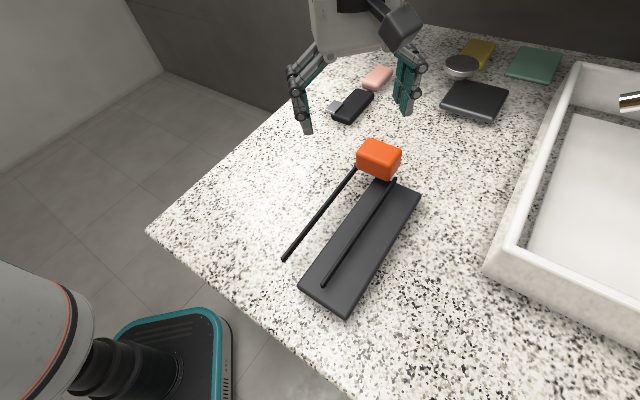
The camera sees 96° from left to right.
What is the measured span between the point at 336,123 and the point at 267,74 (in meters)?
1.402

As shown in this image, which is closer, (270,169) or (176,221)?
(176,221)

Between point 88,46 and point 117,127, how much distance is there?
629mm

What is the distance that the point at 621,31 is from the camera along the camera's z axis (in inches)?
33.59

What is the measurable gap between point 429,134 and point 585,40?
0.702 m

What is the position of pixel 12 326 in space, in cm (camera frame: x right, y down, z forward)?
(-52.6, 21.6, 49.9)

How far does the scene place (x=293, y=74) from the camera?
34.0cm

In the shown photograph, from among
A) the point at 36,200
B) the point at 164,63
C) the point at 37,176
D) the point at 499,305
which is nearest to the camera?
the point at 499,305

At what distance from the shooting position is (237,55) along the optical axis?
1.977 m

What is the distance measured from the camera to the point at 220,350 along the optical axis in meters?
1.116

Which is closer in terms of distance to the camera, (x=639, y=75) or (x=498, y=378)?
(x=498, y=378)

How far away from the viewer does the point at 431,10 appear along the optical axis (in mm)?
1102

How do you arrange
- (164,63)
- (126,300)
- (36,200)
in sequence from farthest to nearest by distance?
1. (164,63)
2. (36,200)
3. (126,300)

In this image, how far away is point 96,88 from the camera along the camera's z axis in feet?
7.883

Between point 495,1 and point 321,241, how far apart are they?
3.379ft

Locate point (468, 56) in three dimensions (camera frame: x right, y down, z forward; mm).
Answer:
(382, -369, 752)

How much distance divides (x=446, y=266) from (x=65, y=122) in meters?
2.987

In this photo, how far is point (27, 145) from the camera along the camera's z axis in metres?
2.197

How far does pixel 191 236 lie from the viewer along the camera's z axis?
1.943ft

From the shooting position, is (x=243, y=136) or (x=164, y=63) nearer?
(x=243, y=136)

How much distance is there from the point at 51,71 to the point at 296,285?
107.88 inches

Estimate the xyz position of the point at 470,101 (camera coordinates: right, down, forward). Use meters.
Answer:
(0.362, -0.237, 0.702)

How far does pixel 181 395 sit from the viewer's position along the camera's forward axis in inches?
40.64
